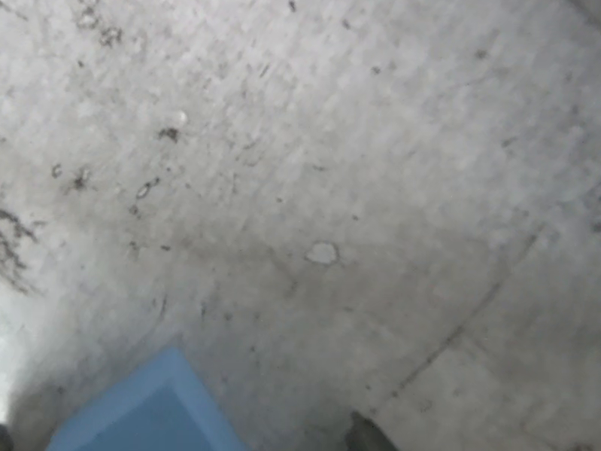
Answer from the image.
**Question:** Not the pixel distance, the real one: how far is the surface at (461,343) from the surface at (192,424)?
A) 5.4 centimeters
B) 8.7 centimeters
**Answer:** A)

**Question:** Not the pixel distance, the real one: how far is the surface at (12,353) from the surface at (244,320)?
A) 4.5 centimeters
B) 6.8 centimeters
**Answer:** A)

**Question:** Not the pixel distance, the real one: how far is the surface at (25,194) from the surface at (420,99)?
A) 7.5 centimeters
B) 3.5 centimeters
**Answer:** A)

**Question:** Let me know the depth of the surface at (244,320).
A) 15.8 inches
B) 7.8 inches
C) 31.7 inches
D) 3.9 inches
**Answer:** D)

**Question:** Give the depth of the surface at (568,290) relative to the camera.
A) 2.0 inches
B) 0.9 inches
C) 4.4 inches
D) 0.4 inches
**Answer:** C)

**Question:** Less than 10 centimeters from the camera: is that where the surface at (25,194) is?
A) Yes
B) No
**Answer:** A)

